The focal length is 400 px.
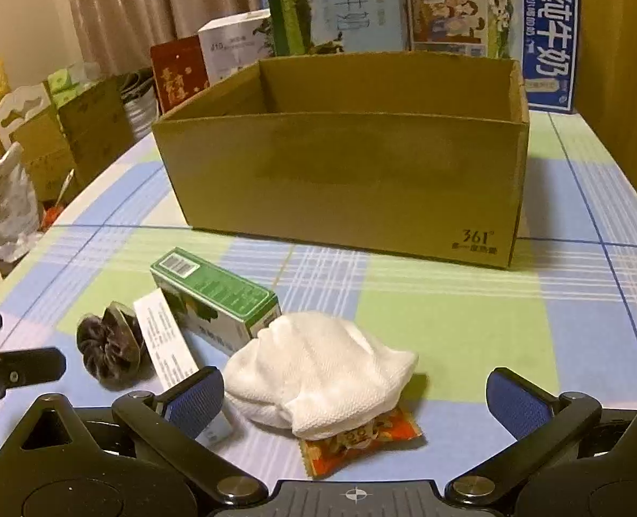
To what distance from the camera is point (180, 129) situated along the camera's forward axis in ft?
1.146

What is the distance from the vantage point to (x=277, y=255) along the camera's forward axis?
1.254ft

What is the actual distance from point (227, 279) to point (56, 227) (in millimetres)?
429

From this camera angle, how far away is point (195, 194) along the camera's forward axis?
400mm

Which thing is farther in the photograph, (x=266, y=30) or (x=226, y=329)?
(x=266, y=30)

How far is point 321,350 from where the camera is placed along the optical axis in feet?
0.725

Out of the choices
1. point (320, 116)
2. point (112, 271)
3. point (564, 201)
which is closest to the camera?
point (320, 116)

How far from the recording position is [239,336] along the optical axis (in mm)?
254

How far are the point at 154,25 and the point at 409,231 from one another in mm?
1674

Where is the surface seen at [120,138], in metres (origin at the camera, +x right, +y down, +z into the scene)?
(-0.770, -0.464, 1.371)

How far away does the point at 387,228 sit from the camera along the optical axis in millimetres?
334

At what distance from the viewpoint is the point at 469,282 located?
31.2cm

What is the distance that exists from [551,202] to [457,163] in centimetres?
18.4

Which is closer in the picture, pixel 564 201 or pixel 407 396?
pixel 407 396

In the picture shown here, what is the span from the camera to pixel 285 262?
37.2 cm

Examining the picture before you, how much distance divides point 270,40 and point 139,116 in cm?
113.1

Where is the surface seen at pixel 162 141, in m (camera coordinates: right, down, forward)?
(-0.157, -0.117, 0.368)

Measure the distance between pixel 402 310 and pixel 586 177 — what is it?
12.40 inches

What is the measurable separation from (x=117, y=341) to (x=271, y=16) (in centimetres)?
53.8

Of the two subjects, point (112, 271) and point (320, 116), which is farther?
point (112, 271)

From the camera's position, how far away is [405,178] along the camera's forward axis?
0.295 m

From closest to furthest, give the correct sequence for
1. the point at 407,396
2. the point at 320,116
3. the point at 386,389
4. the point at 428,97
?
the point at 386,389 → the point at 407,396 → the point at 320,116 → the point at 428,97

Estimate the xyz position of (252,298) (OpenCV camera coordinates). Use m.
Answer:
(-0.042, 0.025, 0.254)
